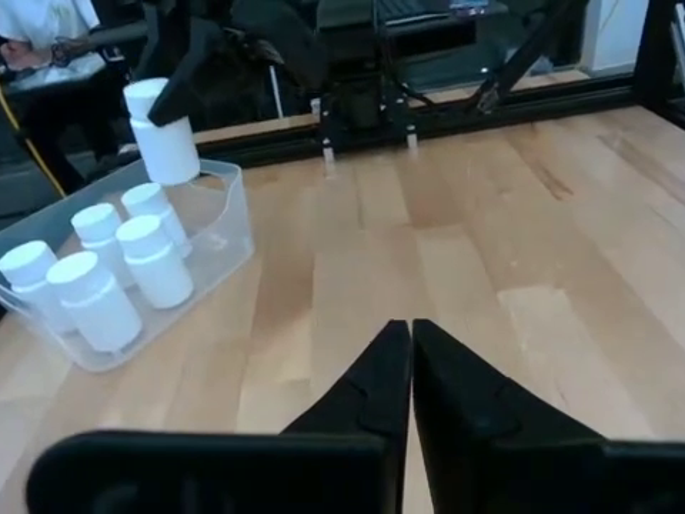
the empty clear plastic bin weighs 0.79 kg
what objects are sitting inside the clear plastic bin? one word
bottles
Does the spot at pixel (487, 207) fall at a range of less than 30 cm from the camera? Yes or no?
no
Tell me the distance between the camera and the spot at pixel (298, 341). (in cm) Tell me briefly.
About 33.3 cm.
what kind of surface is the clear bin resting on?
a light wooden tabletop
Quick sanity check: the spot located at (164, 130) more than 44 cm out from the camera? Yes or no?
no
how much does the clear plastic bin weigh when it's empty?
0.79 kg
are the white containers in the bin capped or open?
capped
